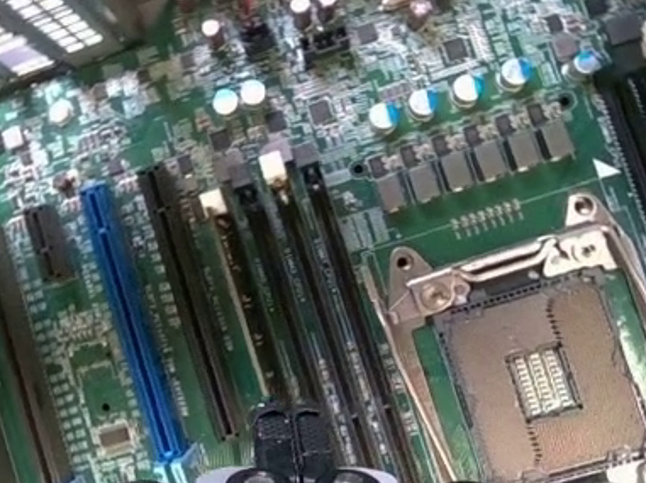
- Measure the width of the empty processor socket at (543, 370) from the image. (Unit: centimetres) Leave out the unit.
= 4.8
